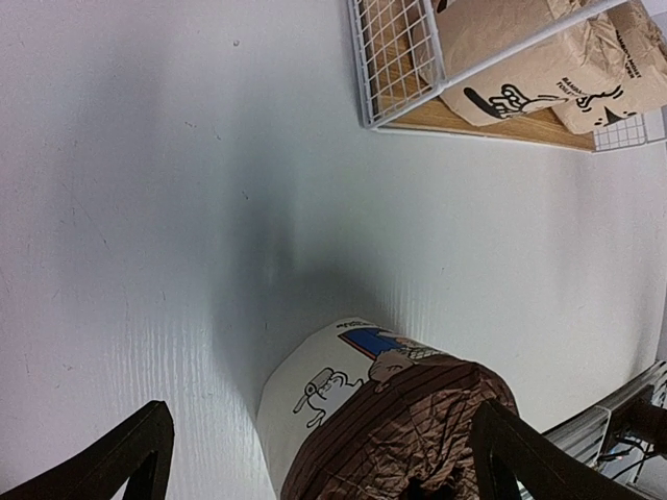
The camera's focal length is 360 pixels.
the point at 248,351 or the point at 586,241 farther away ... The point at 586,241
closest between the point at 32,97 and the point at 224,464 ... The point at 32,97
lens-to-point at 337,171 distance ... 22.1 cm
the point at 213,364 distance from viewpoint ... 19.8 cm
